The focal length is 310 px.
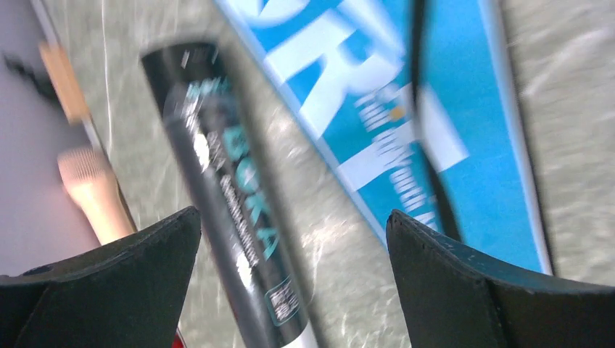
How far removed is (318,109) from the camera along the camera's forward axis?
0.278m

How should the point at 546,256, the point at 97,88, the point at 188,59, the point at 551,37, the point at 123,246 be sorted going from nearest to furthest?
1. the point at 123,246
2. the point at 188,59
3. the point at 551,37
4. the point at 546,256
5. the point at 97,88

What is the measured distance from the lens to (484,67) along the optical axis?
10.12 inches

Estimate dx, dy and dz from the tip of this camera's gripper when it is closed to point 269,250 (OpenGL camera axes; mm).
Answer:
(-26, -47, -122)

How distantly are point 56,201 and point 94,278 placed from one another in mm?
314

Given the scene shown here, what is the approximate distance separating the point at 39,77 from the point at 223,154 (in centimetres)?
23.9

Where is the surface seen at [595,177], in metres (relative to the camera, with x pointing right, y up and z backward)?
(0.257, -0.001, -0.275)

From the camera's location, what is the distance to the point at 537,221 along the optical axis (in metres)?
0.280

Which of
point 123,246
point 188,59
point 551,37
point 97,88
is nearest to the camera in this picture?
point 123,246

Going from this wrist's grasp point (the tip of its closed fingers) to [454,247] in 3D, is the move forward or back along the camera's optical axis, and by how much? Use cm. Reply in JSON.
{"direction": "back", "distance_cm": 5.3}

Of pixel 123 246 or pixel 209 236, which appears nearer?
pixel 123 246

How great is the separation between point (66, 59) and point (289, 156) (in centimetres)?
24.9

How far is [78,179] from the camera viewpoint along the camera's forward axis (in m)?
0.311

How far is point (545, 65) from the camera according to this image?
26.2cm

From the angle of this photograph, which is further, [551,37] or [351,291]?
[351,291]

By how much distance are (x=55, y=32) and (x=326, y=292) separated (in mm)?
385

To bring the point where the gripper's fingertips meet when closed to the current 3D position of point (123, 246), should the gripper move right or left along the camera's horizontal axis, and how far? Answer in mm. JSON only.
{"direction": "left", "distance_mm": 49}

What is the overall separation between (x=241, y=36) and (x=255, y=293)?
0.755ft

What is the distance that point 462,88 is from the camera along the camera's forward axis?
263mm

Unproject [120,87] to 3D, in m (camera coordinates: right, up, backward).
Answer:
(-0.189, 0.090, -0.314)

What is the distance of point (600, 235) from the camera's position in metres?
0.285

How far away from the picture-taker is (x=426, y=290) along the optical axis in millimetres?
98

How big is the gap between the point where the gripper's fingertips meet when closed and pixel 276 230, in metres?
0.139

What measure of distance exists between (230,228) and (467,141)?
0.216 metres

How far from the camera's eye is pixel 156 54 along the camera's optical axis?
23.5 cm

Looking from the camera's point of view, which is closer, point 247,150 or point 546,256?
point 247,150

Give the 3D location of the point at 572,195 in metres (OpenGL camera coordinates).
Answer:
(0.241, -0.018, -0.281)
